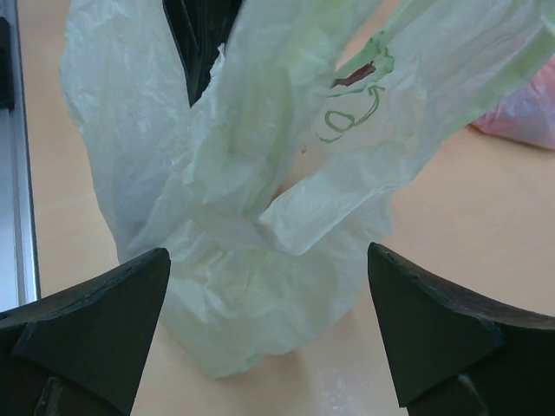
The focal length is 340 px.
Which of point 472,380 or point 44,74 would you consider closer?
point 472,380

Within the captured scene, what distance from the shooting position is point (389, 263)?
0.123 metres

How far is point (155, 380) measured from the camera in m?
0.317

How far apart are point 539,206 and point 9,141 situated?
2.189ft

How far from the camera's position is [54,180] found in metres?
0.416

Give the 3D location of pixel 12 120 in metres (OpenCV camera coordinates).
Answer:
(-0.361, -0.121, 0.458)

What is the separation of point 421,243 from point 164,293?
1.031ft

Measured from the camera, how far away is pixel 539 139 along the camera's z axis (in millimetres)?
419

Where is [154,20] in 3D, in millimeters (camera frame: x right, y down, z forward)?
(-88, -135, 241)

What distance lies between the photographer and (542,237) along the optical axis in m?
0.384

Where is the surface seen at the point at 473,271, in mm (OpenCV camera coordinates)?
(209, 66, 366)

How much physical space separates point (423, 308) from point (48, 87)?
0.577m

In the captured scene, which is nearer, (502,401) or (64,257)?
(502,401)

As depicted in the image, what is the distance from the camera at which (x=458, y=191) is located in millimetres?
411

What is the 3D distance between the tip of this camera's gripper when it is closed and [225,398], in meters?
0.227

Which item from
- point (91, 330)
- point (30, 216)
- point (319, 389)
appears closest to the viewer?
point (91, 330)

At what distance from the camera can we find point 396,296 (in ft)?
0.377

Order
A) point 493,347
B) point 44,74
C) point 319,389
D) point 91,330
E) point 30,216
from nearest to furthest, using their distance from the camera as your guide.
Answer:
point 493,347 < point 91,330 < point 319,389 < point 30,216 < point 44,74

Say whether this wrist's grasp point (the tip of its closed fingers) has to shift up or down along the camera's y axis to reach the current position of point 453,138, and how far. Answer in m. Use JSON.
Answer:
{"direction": "up", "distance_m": 0.114}

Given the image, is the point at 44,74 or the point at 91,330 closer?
the point at 91,330

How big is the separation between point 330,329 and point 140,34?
0.305 meters

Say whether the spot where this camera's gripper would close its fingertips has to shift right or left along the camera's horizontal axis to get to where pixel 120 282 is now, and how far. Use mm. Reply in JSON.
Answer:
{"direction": "left", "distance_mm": 43}

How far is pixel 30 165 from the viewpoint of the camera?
42.5cm

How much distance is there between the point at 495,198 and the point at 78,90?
45.0cm

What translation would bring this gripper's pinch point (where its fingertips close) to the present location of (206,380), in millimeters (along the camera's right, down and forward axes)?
(-62, 140, 168)

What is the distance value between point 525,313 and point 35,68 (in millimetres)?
640

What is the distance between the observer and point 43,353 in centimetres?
7.1
